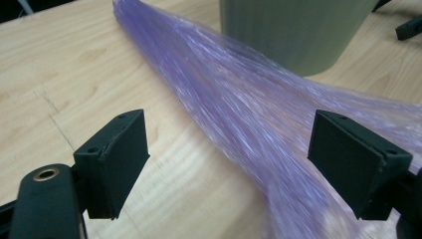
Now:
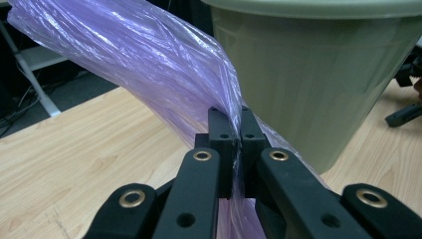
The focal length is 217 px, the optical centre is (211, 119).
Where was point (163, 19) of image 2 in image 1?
out of view
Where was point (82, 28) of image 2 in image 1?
out of view
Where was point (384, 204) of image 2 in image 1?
on the gripper
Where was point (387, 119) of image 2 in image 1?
[398, 29]
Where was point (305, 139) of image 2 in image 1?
[301, 20]
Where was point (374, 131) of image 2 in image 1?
[380, 43]
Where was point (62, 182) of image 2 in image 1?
[49, 68]
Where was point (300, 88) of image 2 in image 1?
out of view
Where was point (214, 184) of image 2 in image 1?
on the gripper
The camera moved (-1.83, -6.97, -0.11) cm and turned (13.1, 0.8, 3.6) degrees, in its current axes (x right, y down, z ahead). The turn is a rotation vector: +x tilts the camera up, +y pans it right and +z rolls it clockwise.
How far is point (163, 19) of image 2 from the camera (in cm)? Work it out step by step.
Match in image 1: out of view, so can't triangulate
Depth ≈ 13.1 cm
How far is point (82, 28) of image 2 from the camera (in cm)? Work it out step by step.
Match in image 1: out of view, so can't triangulate
Depth ≈ 12.7 cm
